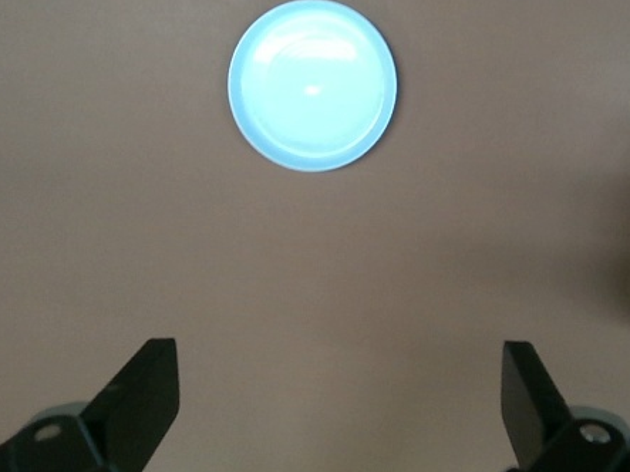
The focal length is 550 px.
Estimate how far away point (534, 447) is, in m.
0.120
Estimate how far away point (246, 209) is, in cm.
64.1
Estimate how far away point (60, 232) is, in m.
0.660
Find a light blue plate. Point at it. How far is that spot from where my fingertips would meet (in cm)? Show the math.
Where the fingertips would meet: pixel (339, 372), depth ≈ 16.4 cm
Light blue plate: pixel (310, 76), depth ≈ 61.0 cm
Ahead = object depth - fingertip depth = 61.0 - 16.4 = 44.6 cm
Right of the fingertips ≈ -6.0 cm
Down from the fingertips ≈ -15.9 cm
Distance = √(ahead² + right² + down²) = √(44.6² + (-6.0)² + (-15.9)²) = 47.7 cm
